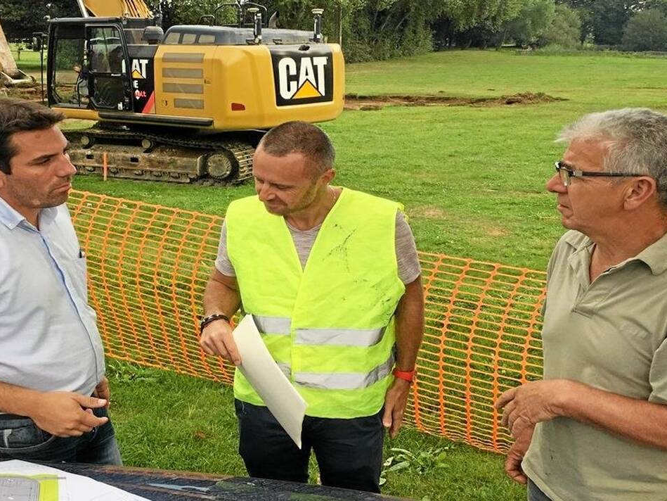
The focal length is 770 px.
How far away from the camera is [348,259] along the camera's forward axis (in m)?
2.69

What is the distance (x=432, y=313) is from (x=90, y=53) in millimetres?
8231

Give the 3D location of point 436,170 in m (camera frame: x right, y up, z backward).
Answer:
(1.76, 1.38, -13.39)

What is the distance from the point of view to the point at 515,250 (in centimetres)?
832

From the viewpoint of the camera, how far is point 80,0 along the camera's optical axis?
13.1 meters

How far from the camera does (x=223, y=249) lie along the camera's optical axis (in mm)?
2912

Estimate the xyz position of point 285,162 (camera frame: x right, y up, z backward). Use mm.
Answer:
(-160, 293, -2571)

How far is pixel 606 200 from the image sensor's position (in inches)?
81.7

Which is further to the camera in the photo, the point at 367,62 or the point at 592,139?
the point at 367,62

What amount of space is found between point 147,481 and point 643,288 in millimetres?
1510

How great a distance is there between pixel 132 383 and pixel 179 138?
7.76m

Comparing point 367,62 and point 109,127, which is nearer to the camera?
point 109,127

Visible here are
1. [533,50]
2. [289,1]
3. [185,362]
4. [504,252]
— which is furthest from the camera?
[533,50]

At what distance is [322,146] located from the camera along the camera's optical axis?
8.70ft

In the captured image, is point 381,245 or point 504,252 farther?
point 504,252

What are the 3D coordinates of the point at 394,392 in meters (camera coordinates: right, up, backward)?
(0.23, -0.54, -2.94)

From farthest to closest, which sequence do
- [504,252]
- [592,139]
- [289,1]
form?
[289,1] → [504,252] → [592,139]

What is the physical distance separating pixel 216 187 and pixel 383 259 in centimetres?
937

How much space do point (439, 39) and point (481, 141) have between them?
51.7 meters

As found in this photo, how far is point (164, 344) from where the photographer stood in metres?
5.47

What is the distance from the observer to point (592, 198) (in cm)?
210

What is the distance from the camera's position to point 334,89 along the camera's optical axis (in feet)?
39.5

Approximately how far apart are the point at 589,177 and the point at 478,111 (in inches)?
850
